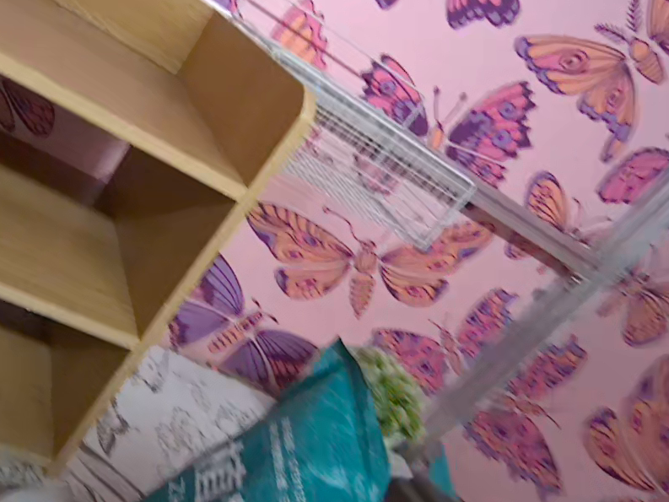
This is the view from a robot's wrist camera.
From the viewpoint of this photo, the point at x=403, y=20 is 746 millimetres away.
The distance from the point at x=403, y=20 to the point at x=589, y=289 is 511 millimetres.
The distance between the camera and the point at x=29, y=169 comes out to 532 millimetres.
